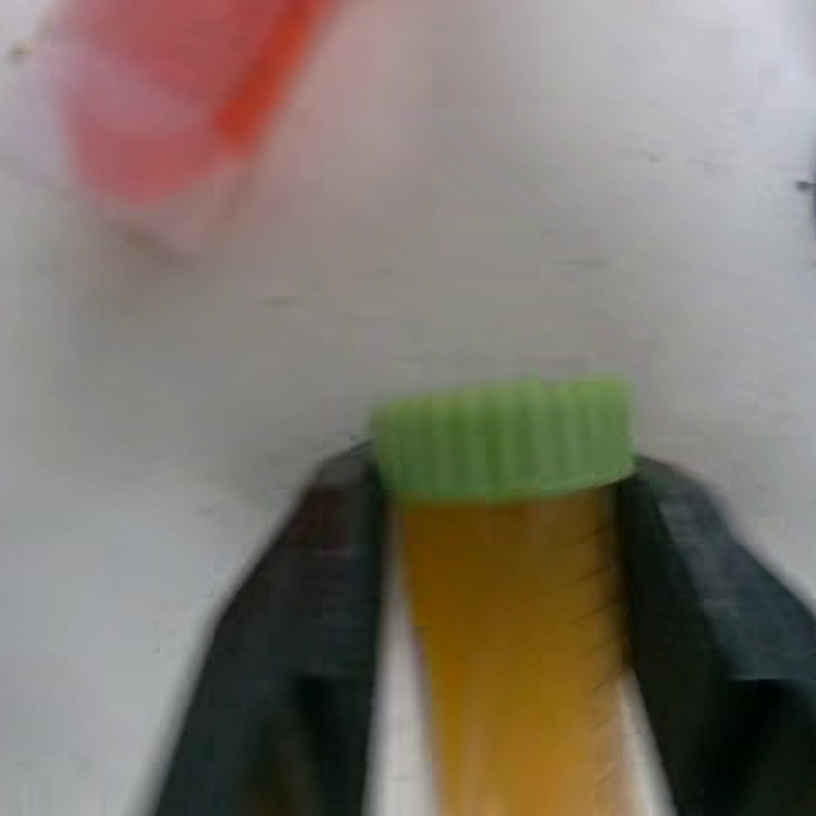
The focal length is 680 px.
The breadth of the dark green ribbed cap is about fourteen millimetres.
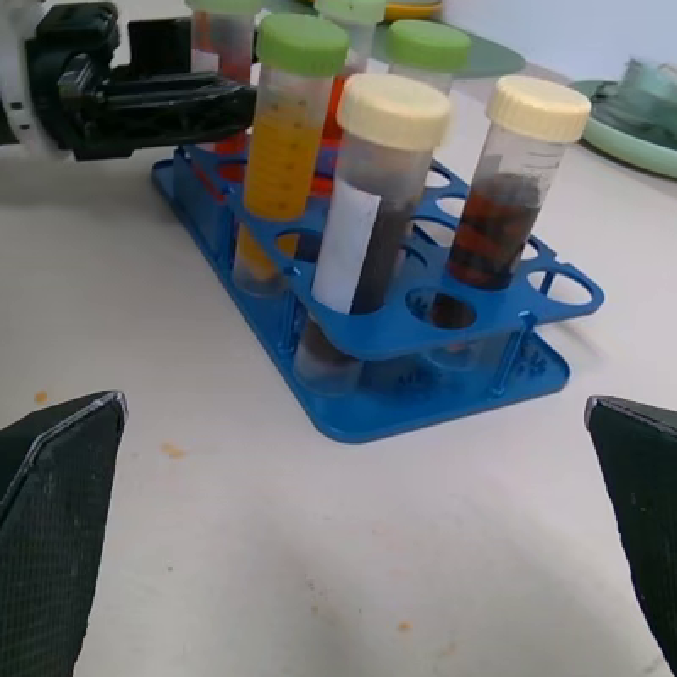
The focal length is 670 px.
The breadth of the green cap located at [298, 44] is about thirty-four millimetres.
